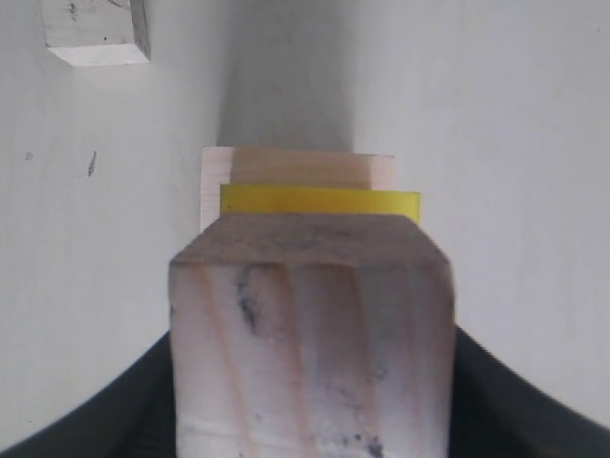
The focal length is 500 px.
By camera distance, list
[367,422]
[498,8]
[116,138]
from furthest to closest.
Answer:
1. [498,8]
2. [116,138]
3. [367,422]

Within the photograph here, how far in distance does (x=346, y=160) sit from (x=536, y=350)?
0.652 feet

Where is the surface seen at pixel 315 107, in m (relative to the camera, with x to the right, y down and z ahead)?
(0.006, -0.073, 0.296)

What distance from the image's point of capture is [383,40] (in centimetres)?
29.9

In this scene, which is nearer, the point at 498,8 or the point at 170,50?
the point at 170,50

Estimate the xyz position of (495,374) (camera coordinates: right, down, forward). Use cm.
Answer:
(3.1, 2.4, 8.3)

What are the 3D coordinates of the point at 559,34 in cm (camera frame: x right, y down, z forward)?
(15.9, -12.2, 31.1)

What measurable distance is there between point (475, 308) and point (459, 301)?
0.037 ft

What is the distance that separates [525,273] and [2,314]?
1.020 feet

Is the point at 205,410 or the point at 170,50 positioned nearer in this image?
the point at 205,410

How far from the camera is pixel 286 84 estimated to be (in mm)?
294

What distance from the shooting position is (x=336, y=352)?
0.076m

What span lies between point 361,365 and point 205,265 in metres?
0.029

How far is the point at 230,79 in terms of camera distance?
29.0 cm

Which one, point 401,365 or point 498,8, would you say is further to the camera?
point 498,8

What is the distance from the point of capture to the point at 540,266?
1.046ft

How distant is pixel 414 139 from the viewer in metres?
0.305

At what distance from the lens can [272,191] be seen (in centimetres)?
15.1

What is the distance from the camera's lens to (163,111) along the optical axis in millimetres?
286

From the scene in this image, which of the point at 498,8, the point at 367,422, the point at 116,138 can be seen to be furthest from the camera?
the point at 498,8

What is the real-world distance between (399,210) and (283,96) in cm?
16.4

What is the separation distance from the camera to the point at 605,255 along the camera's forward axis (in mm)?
323

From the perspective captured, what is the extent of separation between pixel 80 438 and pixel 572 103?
0.334 m
